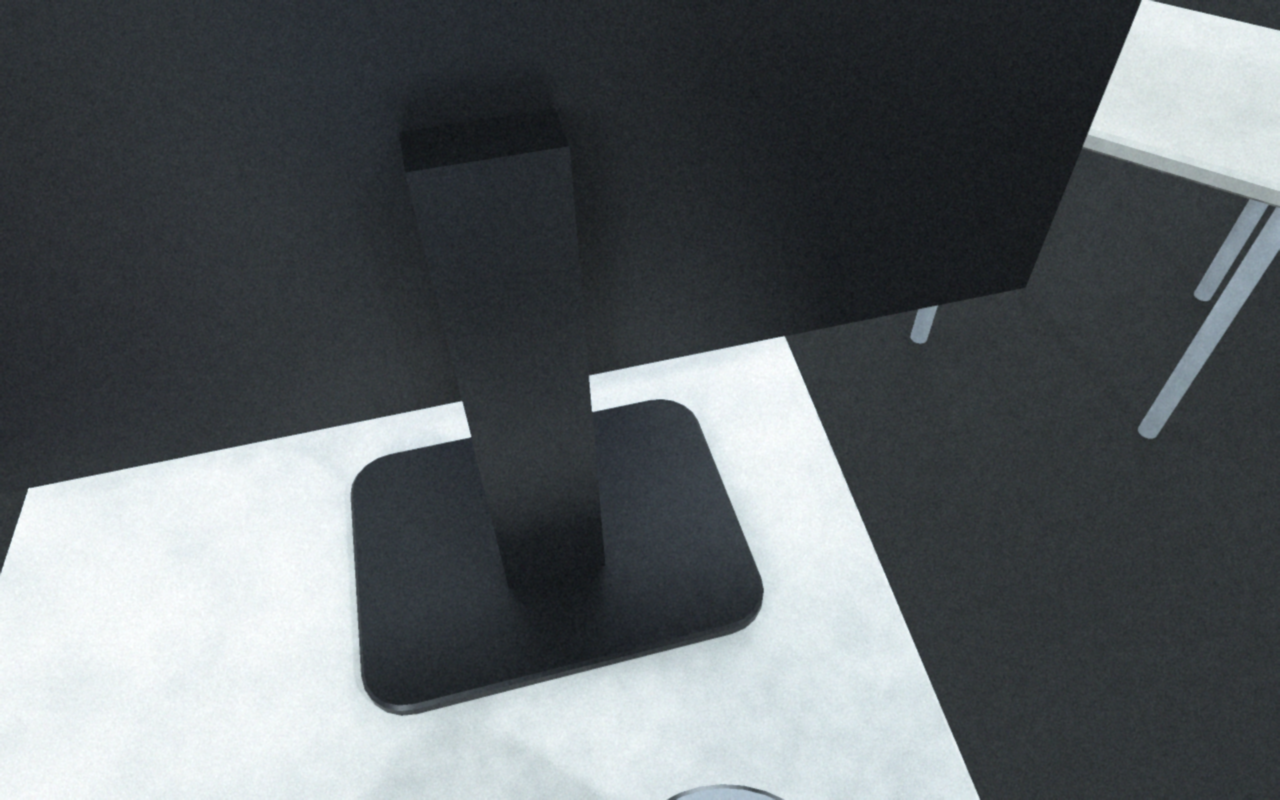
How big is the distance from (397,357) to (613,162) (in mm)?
127

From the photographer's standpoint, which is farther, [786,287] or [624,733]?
[624,733]

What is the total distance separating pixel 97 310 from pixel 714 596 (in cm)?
32.1

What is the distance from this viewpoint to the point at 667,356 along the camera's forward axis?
430mm

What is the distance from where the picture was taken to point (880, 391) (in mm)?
1471

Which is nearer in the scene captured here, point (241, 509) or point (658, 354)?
point (658, 354)

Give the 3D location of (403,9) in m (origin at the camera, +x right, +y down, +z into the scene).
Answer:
(-0.074, -0.123, 0.282)

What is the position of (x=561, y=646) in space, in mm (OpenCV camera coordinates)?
(-41, 130, 472)

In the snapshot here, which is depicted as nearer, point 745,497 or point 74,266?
point 74,266

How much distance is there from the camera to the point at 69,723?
1.507 feet

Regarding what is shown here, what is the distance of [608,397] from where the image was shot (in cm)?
60.2

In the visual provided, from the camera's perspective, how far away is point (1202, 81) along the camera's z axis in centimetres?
122.0

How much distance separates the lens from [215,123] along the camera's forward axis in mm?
292

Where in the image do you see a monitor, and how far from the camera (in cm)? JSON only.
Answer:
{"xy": [309, 301], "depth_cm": 35.3}

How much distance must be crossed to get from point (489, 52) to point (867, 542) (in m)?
0.352

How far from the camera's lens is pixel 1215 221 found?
1751 millimetres

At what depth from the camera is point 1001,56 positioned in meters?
0.353

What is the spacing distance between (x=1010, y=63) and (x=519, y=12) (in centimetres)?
19.8
